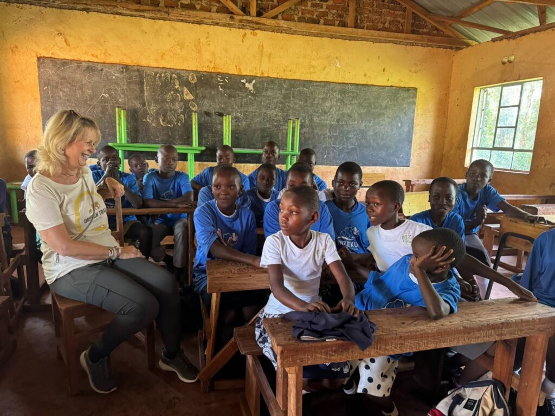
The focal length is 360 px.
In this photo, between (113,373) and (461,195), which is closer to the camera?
(113,373)

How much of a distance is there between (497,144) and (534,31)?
5.86 ft

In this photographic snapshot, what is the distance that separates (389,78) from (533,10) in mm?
2254

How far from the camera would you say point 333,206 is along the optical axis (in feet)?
7.65

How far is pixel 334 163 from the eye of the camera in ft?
22.3

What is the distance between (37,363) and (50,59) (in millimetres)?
4919

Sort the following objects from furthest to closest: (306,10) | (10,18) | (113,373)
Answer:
(306,10)
(10,18)
(113,373)

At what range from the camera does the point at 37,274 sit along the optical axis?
8.67ft

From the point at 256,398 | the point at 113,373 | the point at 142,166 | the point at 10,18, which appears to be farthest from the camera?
the point at 10,18

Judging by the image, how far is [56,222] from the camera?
5.45 ft

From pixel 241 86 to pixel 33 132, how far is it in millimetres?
3277

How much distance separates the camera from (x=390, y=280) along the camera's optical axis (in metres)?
1.56

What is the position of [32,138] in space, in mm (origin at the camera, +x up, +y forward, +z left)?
(1052, 5551, 3727)

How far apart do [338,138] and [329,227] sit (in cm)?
495

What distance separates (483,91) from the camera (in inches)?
261

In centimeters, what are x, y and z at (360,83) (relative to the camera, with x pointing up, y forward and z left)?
(227, 666, -152)

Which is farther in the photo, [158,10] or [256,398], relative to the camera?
[158,10]

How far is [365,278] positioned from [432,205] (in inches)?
33.4

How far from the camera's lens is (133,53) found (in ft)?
18.4

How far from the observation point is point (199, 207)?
2121 mm

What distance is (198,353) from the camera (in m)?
2.22

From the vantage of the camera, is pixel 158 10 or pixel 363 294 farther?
pixel 158 10

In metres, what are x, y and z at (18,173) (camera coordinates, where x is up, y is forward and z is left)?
(0.53, 5.63, 4.01)
